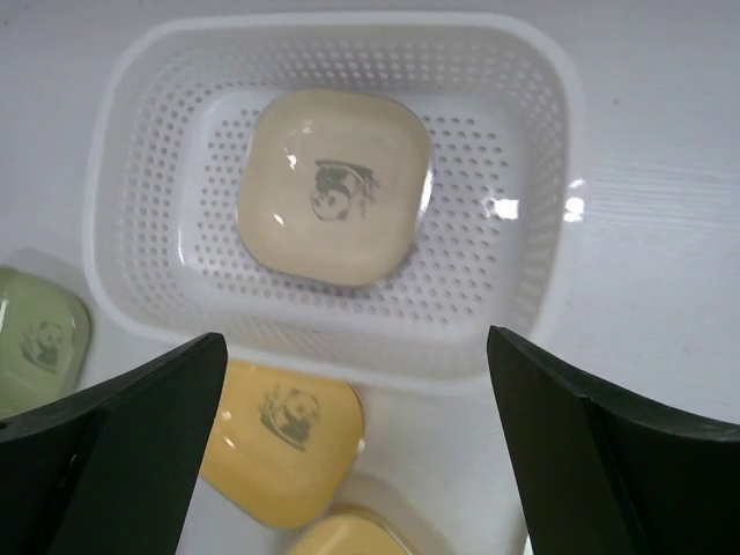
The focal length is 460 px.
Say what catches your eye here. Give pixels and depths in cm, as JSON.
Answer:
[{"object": "orange-yellow plate", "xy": [283, 439], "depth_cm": 39.7}, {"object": "cream plate", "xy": [333, 185], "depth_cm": 37.0}]

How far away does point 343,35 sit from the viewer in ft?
1.029

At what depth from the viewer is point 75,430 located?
0.247 ft

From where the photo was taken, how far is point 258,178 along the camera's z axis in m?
0.357

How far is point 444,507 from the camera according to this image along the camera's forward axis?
362 millimetres

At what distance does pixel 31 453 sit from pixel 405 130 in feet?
1.023

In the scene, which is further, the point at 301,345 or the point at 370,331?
the point at 370,331

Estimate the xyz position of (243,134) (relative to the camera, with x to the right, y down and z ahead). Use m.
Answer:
(-0.116, -0.132, 0.411)

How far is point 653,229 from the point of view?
0.329m

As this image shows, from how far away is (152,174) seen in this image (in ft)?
1.297

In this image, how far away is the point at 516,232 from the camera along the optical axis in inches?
13.72

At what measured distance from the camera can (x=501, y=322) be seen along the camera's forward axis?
13.62 inches

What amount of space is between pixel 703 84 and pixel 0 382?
68.8 centimetres

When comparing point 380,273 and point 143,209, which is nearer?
point 380,273

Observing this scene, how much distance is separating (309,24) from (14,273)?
1.258ft

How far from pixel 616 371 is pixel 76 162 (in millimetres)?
533

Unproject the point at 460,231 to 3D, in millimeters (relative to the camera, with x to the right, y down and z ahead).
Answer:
(70, -39, 360)
